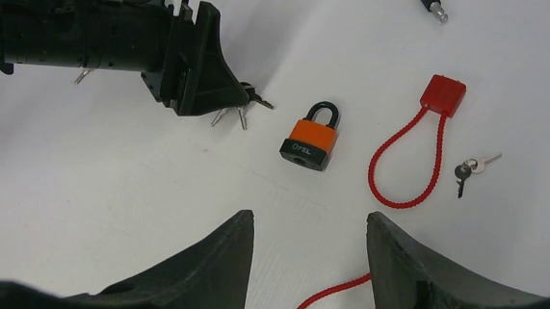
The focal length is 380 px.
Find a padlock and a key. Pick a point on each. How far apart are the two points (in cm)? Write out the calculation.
Padlock: pixel (309, 145), depth ~ 36.3 cm
Key: pixel (463, 171), depth ~ 34.5 cm
Gap across the image ~ 14.4 cm
Depth gap = 36.3 - 34.5 = 1.8 cm
Distance = sqrt(gap across the image**2 + depth gap**2) = sqrt(14.4**2 + 1.8**2) = 14.5 cm
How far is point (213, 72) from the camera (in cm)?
34.5
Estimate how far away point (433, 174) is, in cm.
35.0
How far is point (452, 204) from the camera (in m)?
0.34
